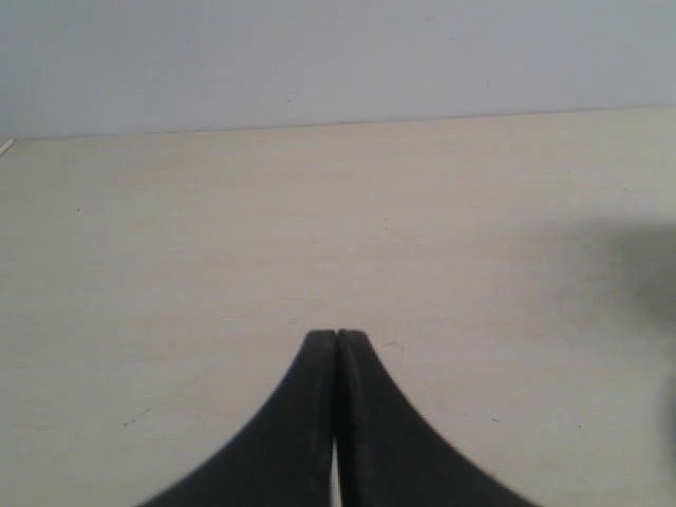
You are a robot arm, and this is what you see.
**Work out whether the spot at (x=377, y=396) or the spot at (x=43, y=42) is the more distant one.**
spot at (x=43, y=42)

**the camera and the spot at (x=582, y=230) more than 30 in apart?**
nope

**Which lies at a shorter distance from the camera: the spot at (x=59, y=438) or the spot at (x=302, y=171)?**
spot at (x=59, y=438)

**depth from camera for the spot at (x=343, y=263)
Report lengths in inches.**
17.0

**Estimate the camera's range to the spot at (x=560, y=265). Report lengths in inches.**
16.5

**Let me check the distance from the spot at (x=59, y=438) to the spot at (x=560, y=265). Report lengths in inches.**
14.6

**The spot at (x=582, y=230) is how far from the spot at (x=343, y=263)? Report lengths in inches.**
8.3

